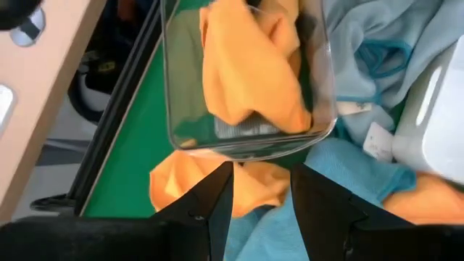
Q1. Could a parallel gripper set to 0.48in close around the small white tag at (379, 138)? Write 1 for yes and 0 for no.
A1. 0

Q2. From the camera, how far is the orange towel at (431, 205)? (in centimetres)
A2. Roughly 22.6cm from the viewpoint.

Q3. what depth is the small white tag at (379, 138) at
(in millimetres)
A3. About 254mm.

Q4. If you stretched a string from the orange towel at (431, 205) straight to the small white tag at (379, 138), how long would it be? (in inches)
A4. I get 3.0in.

